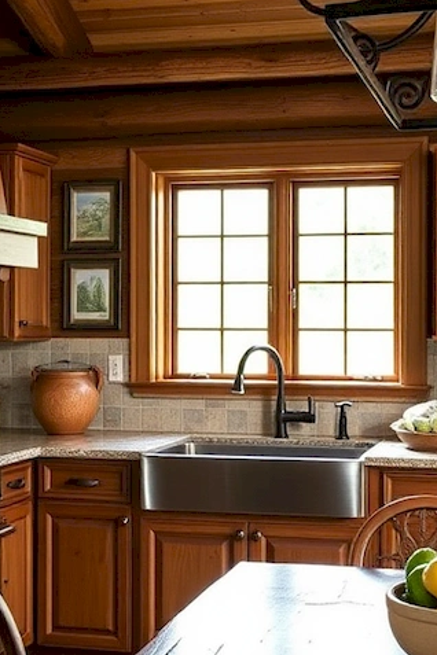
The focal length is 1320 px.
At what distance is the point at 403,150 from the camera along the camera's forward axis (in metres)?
5.56

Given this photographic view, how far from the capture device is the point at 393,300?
5739mm

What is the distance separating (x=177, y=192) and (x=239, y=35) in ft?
2.69

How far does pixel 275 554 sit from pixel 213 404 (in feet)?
3.19

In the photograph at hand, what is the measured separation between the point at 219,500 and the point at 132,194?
61.1 inches

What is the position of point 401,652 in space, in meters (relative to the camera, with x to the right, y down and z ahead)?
(0.33, 0.59, 2.39)

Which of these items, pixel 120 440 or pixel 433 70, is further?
pixel 120 440

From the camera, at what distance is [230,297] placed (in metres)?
5.95

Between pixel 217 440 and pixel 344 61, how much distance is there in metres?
1.66

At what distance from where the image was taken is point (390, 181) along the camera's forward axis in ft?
18.8

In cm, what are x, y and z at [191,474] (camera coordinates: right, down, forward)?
(-10, 57, 508)

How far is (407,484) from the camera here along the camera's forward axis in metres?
4.90

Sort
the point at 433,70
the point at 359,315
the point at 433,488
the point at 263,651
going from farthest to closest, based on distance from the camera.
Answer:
the point at 359,315
the point at 433,488
the point at 263,651
the point at 433,70

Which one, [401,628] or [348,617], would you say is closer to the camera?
[401,628]

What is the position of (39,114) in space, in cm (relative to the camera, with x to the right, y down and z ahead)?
(-79, -93, 578)

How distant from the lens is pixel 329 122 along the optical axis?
18.4 ft

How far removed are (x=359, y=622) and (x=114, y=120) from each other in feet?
11.5

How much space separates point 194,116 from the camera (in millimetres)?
5643

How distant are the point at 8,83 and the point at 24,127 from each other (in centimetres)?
24

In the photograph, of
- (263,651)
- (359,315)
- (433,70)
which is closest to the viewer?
(433,70)

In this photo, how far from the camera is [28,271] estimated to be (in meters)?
5.69

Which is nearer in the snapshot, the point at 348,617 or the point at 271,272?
the point at 348,617

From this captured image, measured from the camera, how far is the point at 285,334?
229 inches
